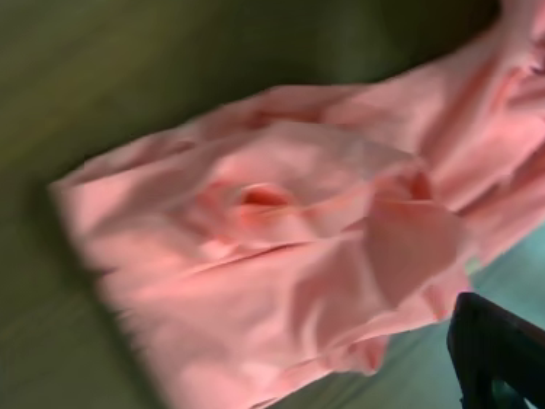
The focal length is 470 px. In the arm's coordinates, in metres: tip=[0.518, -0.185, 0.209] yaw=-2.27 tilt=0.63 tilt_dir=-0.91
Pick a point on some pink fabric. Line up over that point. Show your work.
Pink fabric: pixel (279, 226)
Spot straight below the gripper: (173, 255)
Gap right in the image ≈ 0.036 m
Gap up in the image ≈ 0.019 m
Image right, in the arm's axes = (cos(yaw), sin(yaw)) = (cos(-2.27), sin(-2.27)) = (-0.644, -0.765)
Image up, in the arm's axes = (-sin(yaw), cos(yaw)) = (0.765, -0.644)
Move = gap right · image right + gap up · image up = 0.036 · (-0.644, -0.765) + 0.019 · (0.765, -0.644) = (-0.009, -0.040) m
Goal = tip + move = (0.518, -0.185) + (-0.009, -0.040) = (0.509, -0.225) m
Length of the move = √((-0.009)² + (-0.040)²) = 0.041 m
Lined up before the move (within 0.02 m)? 0.041 ≥ 0.02, so no
